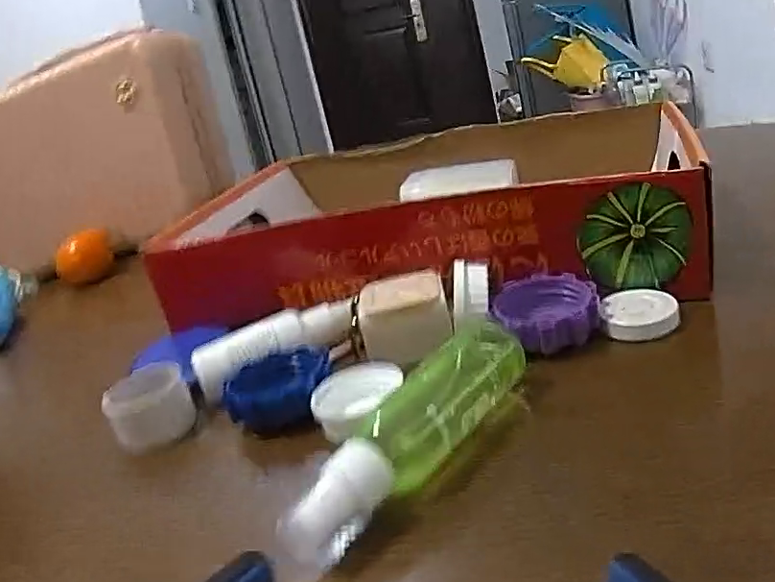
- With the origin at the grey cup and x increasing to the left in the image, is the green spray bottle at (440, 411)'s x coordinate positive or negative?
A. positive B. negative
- B
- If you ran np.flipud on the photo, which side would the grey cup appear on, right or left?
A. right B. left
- B
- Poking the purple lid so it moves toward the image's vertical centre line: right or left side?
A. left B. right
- B
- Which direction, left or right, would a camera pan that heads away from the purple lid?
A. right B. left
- B
